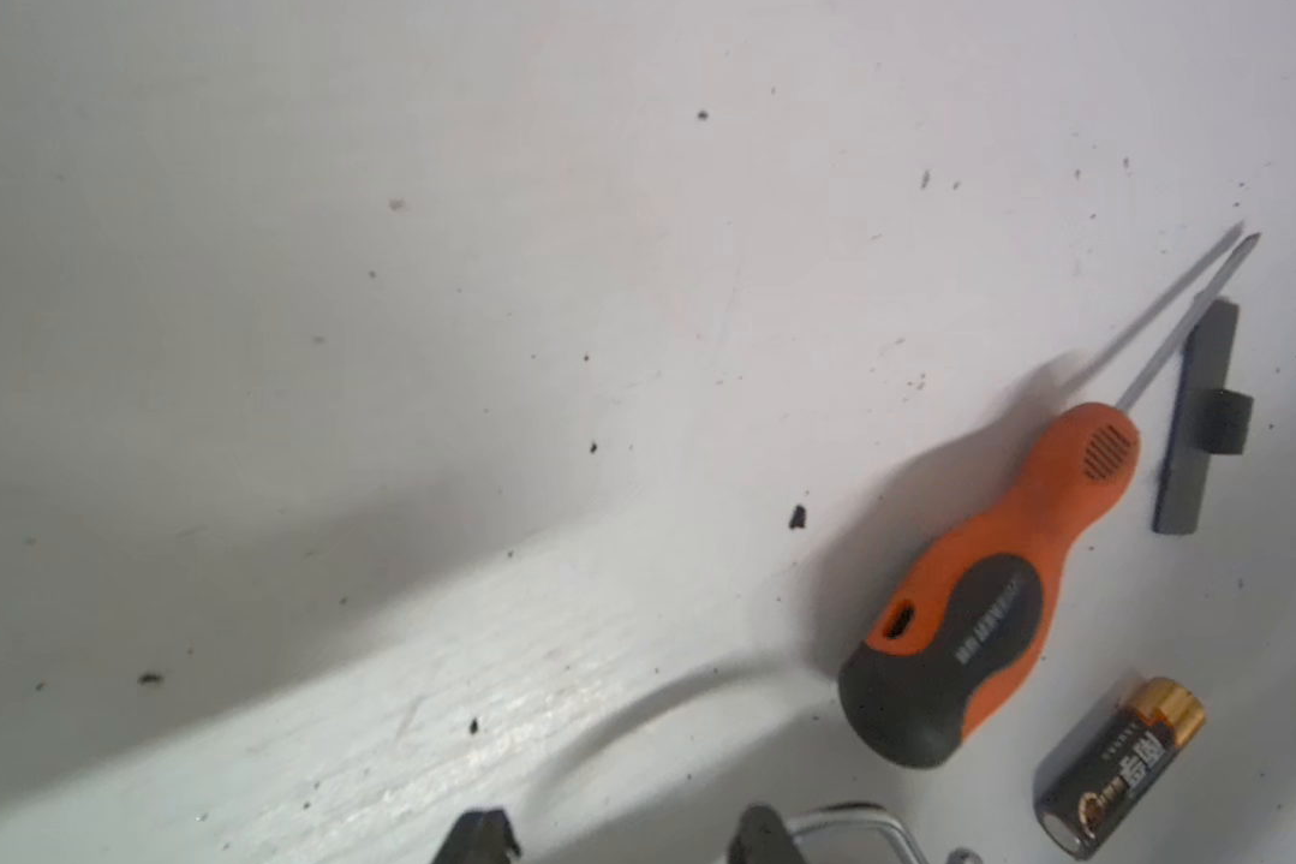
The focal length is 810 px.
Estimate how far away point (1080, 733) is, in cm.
20.3
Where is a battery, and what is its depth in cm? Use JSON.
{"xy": [1117, 768], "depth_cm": 19.5}
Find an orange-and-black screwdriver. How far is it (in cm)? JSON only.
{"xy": [983, 591], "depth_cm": 14.0}
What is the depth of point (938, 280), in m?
0.155
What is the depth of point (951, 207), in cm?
15.4
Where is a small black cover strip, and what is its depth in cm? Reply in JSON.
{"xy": [1201, 419], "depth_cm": 20.3}
